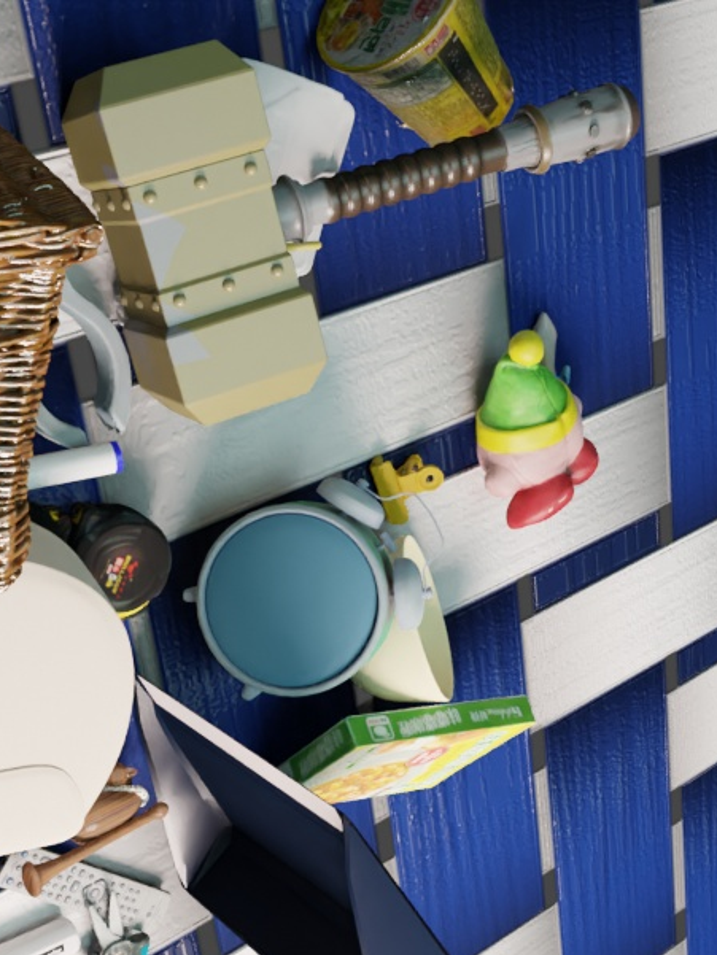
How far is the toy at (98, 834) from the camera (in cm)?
92.5
